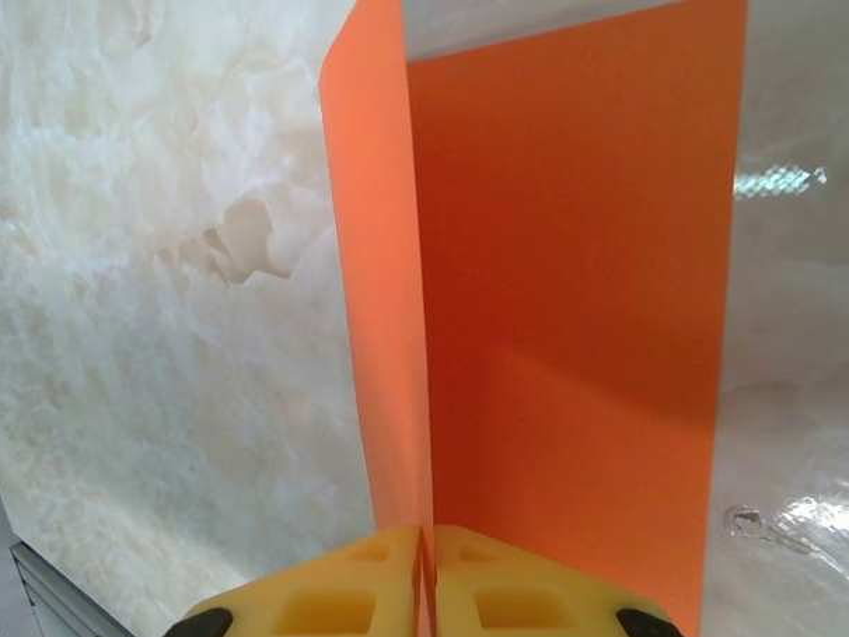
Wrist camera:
Aiming the tool tip at the orange strip at (573, 147) without moving forward requires 2.8 cm to the right and 6.0 cm up.
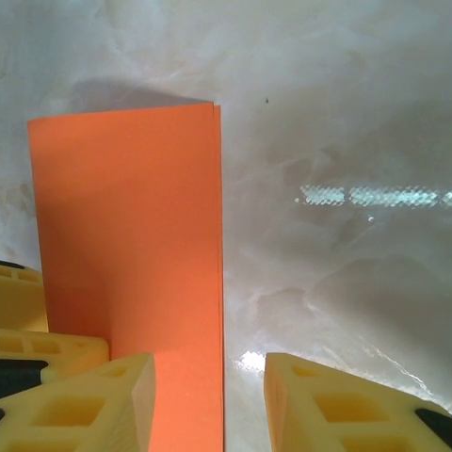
Aiming the tool tip at the orange paper at (127, 181) without moving forward requires 2.8 cm to the left and 3.2 cm up.
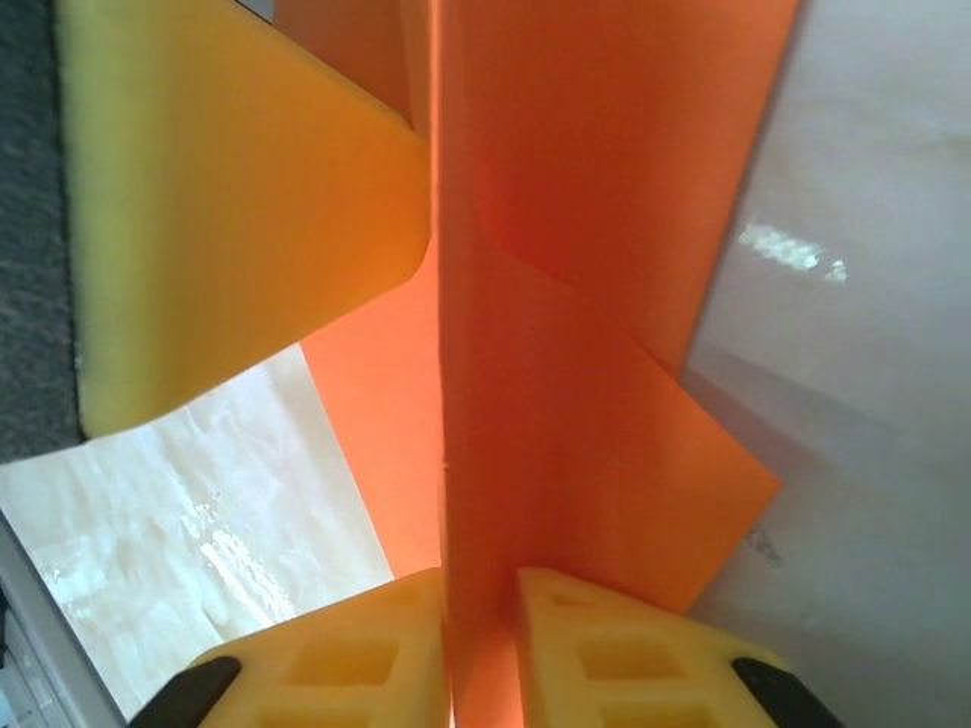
Aiming the tool tip at the yellow block at (248, 193) without moving forward requires 2.0 cm to the left and 6.4 cm up.
